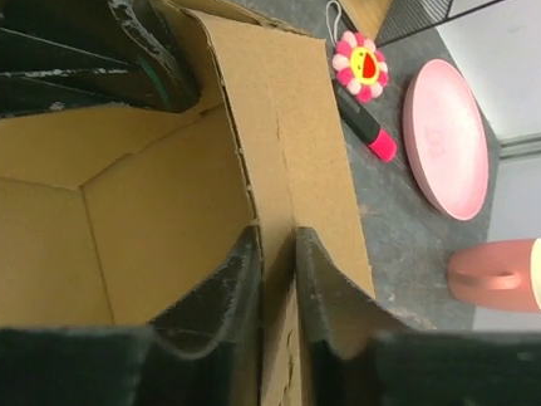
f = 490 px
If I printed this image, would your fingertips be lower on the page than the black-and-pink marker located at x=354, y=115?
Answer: Yes.
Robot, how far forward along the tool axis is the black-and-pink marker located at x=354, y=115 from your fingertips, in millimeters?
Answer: 267 millimeters ahead.
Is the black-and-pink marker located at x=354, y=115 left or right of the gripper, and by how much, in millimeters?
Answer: 72 millimeters right, roughly.
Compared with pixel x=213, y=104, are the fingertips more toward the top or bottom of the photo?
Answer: The fingertips are nearer the bottom of the photo than pixel x=213, y=104.
